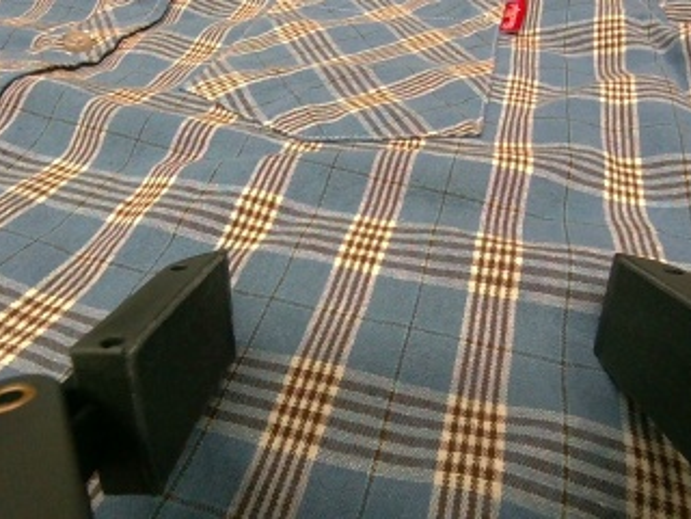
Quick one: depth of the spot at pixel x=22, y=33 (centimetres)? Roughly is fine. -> 23 centimetres.
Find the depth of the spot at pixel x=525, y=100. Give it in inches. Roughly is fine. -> 7 inches.
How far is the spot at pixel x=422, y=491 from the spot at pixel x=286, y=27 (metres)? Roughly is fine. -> 0.20 metres.
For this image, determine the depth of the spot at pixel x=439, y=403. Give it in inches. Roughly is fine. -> 4 inches.
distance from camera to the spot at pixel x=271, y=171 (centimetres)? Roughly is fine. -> 15 centimetres.
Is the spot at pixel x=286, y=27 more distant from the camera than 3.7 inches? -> Yes.
